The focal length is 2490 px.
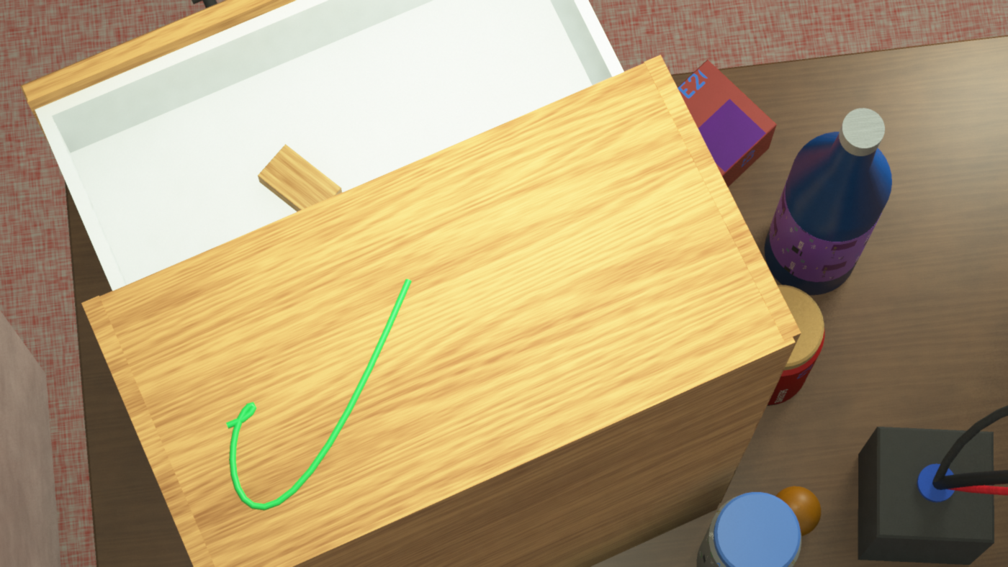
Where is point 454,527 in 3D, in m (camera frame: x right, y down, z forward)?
(-0.031, 0.151, 1.541)

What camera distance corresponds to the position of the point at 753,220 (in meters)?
2.045

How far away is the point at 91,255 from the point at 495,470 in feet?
2.255

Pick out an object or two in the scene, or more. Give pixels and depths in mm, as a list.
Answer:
- block [297, 180]: 1586 mm
- jar [752, 534]: 1831 mm

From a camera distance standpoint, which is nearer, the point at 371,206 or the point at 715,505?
the point at 371,206

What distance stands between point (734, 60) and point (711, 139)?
0.914m

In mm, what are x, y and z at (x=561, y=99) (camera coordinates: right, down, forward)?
(35, -112, 1510)

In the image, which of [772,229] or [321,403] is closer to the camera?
[321,403]

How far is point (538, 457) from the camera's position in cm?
145.2

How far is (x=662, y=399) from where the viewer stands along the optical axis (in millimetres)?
1459

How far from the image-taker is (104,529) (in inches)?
77.63

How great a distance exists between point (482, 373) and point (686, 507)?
0.475m

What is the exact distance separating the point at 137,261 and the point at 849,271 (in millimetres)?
657

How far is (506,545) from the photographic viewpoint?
1.690 metres

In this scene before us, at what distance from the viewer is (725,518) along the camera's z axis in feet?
6.017

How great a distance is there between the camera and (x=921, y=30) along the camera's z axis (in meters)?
2.908

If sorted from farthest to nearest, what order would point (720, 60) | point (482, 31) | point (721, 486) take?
1. point (720, 60)
2. point (721, 486)
3. point (482, 31)

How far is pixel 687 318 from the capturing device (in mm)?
1473
